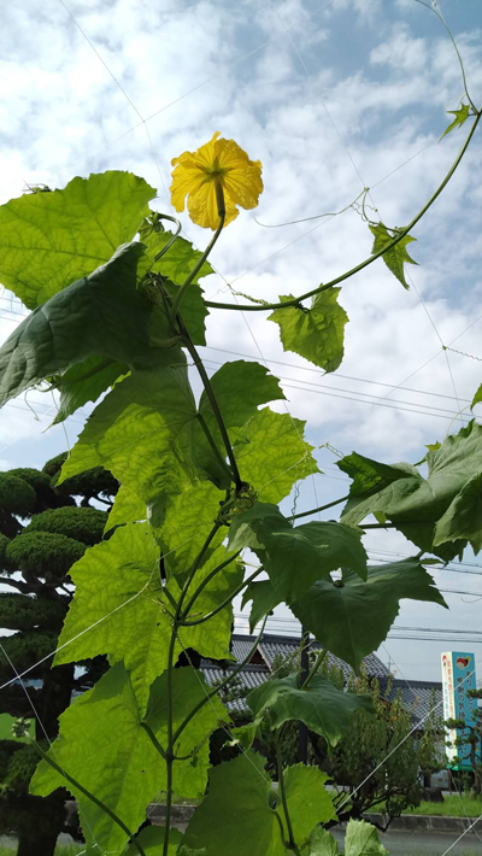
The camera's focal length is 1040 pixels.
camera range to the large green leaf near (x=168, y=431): 101.6 cm
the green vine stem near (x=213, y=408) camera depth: 98.9 cm
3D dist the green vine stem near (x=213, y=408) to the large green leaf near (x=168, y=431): 5.8 cm
